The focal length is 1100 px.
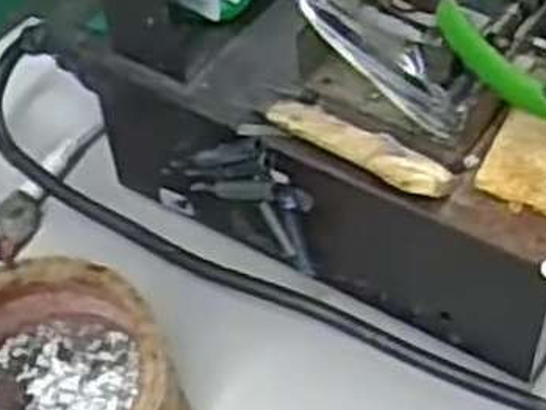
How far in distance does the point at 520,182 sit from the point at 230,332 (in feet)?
0.412

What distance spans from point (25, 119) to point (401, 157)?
18.8cm

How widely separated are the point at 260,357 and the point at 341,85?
101 millimetres

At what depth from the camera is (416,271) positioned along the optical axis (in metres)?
0.374

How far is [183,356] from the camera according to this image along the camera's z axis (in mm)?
403

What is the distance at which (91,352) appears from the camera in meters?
0.398

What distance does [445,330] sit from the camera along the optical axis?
14.79 inches

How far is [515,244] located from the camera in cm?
32.9

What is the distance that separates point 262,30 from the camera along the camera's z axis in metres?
0.398

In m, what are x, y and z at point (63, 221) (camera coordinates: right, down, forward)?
(-0.082, 0.007, 0.439)

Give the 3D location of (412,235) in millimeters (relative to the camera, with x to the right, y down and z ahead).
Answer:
(47, 10, 370)

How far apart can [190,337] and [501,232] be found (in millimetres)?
131

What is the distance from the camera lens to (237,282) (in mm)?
414

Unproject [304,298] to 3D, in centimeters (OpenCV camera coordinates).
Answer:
(1.2, 3.4, 40.6)

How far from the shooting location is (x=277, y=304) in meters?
0.407

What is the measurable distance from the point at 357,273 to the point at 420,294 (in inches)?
0.95

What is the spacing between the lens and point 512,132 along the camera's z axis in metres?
0.350
